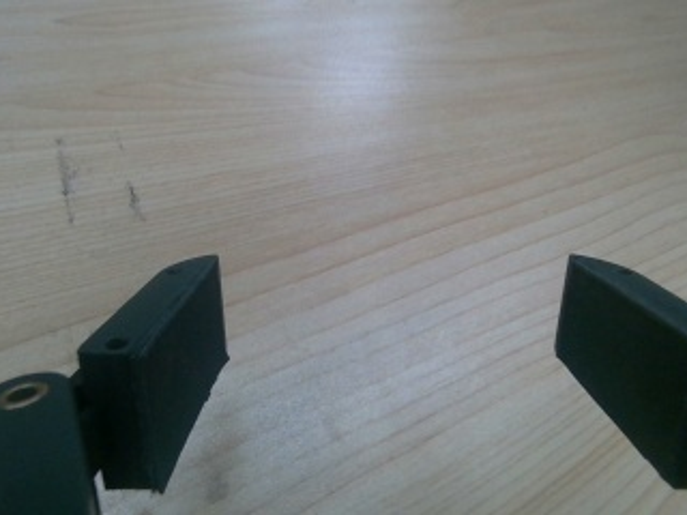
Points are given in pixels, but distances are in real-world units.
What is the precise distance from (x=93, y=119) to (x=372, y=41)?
145mm

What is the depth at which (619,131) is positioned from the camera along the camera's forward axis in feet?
0.789

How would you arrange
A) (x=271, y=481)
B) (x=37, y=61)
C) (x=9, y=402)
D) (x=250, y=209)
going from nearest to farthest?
1. (x=9, y=402)
2. (x=271, y=481)
3. (x=250, y=209)
4. (x=37, y=61)

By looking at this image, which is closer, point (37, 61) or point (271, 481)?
point (271, 481)

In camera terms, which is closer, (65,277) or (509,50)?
(65,277)

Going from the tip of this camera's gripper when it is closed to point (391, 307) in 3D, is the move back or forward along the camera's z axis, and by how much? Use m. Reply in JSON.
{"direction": "forward", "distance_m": 0.046}

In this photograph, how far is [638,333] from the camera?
76 millimetres

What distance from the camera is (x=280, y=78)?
217 millimetres

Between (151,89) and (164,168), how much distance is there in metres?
0.048

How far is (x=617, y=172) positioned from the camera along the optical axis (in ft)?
0.727

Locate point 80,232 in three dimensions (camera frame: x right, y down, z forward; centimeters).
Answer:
(-8.8, -0.8, 15.4)

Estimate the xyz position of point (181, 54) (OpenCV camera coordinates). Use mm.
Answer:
(-76, -95, 215)

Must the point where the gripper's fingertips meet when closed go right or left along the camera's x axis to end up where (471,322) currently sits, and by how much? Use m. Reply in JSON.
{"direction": "right", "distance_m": 0.034}

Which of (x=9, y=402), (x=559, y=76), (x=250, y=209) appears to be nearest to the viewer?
(x=9, y=402)

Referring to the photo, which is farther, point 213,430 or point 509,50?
point 509,50

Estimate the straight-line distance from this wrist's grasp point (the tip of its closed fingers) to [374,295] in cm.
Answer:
4.8

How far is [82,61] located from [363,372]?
0.594 ft

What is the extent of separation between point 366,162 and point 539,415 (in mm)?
115

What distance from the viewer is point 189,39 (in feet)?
0.732

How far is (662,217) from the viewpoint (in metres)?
0.209

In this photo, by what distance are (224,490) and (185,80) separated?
0.551 feet

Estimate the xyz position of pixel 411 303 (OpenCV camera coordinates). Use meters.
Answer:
(0.023, 0.016, 0.161)

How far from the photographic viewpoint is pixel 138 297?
0.080 meters

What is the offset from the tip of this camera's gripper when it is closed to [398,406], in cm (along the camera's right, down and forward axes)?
(0.6, 3.8, 2.7)

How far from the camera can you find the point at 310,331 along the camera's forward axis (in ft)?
0.487

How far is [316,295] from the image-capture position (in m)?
0.156

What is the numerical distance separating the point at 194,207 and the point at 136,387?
0.112m
